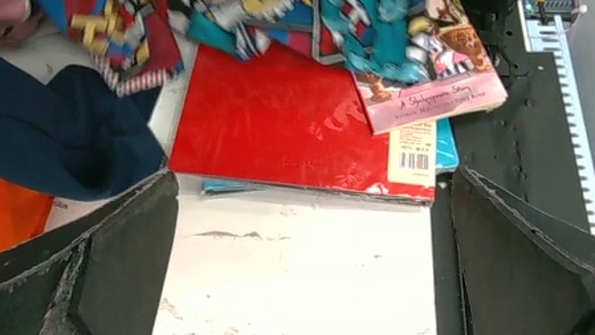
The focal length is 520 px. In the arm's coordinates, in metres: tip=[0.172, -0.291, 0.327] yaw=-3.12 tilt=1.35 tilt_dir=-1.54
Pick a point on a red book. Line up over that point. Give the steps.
Red book: at (277, 117)
Going straight down, the gripper lands at: (337, 313)
Gap right in the image ~ -0.050 m
Gap up in the image ~ 0.166 m
Image right, in the arm's axes = (cos(yaw), sin(yaw)) = (cos(-3.12), sin(-3.12)) = (-1.000, -0.022)
Image up, in the arm's axes = (-sin(yaw), cos(yaw)) = (0.022, -1.000)
Move = gap right * image right + gap up * image up = -0.050 * (-1.000, -0.022) + 0.166 * (0.022, -1.000) = (0.054, -0.165) m
New position = tip + move = (0.172, -0.291) + (0.054, -0.165) = (0.226, -0.456) m
Distance to move = sqrt(0.054**2 + (-0.165)**2) = 0.174 m
Already lined up (within 0.02 m)? 0.174 >= 0.02, so no
